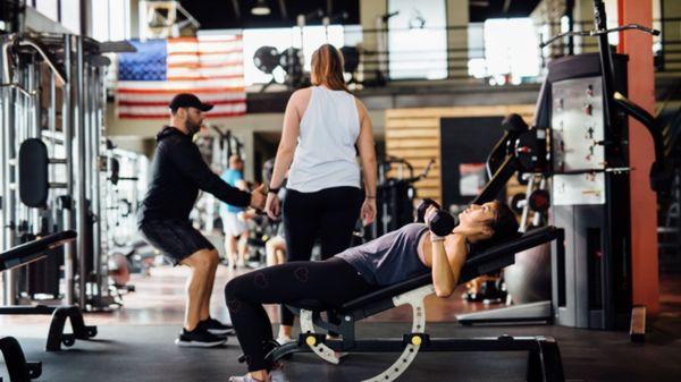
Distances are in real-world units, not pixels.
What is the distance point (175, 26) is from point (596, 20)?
1172 cm

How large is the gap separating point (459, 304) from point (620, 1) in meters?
2.38

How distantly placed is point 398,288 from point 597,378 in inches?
42.9

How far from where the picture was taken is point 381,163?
10.2m

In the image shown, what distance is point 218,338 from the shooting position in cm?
450

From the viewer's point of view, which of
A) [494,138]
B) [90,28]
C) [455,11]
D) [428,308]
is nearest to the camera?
[428,308]

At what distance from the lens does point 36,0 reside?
34.0 feet

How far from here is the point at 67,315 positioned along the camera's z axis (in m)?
4.60

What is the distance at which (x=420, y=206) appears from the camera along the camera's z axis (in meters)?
3.15

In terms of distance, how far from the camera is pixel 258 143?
52.1 ft

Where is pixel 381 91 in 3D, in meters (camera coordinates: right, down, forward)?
(0.63, -1.51, 13.57)

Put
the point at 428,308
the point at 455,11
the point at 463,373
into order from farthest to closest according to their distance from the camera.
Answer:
the point at 455,11 > the point at 428,308 > the point at 463,373

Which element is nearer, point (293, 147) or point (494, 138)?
point (293, 147)

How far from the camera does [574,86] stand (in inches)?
205

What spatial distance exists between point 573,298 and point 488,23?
38.1ft

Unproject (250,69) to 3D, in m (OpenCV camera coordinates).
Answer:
(-1.63, -2.19, 16.19)

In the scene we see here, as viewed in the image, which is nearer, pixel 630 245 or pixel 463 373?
pixel 463 373

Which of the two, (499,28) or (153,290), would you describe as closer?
(153,290)

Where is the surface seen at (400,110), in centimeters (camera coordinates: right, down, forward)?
(90, -121, 1351)

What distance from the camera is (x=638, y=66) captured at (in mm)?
5895

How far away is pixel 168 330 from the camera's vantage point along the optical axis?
5.24m

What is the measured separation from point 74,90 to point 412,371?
3.66 meters

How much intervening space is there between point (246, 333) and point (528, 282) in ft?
9.72
